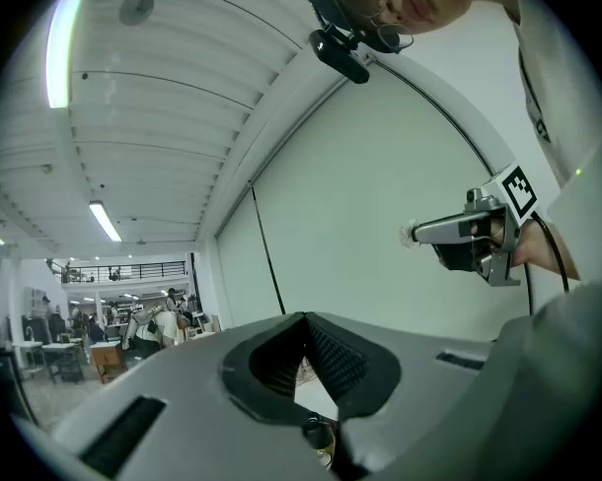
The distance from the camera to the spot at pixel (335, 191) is 99 cm.
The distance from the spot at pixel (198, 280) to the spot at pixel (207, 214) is 237 cm.
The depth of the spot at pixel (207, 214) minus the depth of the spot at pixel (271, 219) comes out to 85 cm.
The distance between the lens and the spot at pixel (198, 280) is 361 cm.
